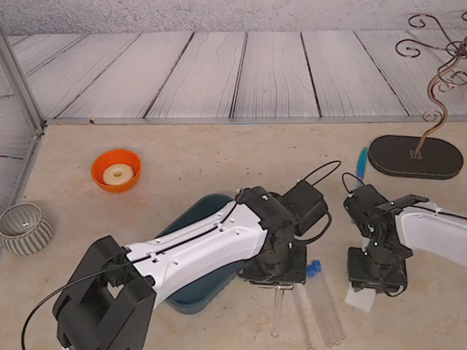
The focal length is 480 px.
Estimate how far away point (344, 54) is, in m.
1.132
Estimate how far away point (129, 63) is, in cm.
114.6
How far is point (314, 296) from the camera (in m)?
0.924
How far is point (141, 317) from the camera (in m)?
0.476
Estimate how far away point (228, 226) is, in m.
0.585
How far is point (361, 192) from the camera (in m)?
0.816
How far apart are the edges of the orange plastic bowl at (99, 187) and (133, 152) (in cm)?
10.8
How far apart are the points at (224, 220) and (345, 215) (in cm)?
53.3
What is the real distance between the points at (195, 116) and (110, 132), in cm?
22.2
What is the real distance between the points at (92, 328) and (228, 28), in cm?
75.9
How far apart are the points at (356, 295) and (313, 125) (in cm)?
47.0
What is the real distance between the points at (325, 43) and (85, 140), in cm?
63.7
